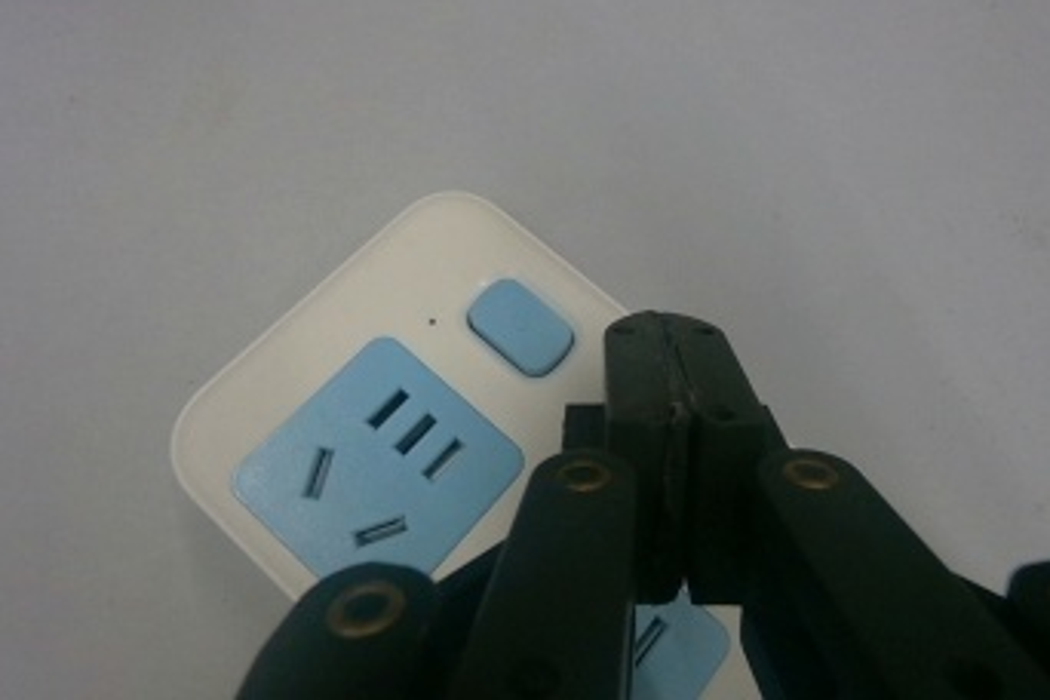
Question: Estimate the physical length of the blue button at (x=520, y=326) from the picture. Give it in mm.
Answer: Roughly 18 mm at its longest.

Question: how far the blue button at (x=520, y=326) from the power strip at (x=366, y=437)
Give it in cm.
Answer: Looks like 3.0 cm.

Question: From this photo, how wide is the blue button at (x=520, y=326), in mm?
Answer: My estimate is 11 mm.

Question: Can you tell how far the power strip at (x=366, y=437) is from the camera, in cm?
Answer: I'd estimate 10.7 cm.

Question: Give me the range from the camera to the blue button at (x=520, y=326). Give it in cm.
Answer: 11.4 cm.

